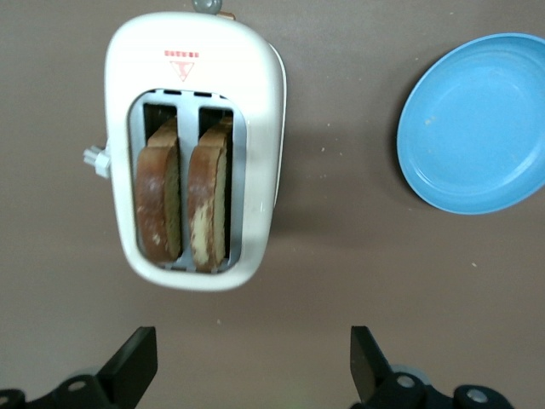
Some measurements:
Of the two, the spot at [54, 29] and the spot at [519, 262], the farther is the spot at [519, 262].
A string stretched from the spot at [121, 175] to the spot at [519, 262] would measure 0.511 m.
The camera depth at the spot at [279, 210] is 0.439 m.
The estimated distance from the spot at [279, 210] to the spot at [335, 117] is 0.137 m.
The spot at [501, 37] appears at a camera distance of 0.332 m.
Looking through the camera, the spot at [335, 117] is about 0.393 m away.
In the real scene, the spot at [491, 264] and the spot at [54, 29] are separated by 0.625 m, point to point.
Looking at the spot at [491, 264] and the spot at [121, 175], the one further back is the spot at [491, 264].
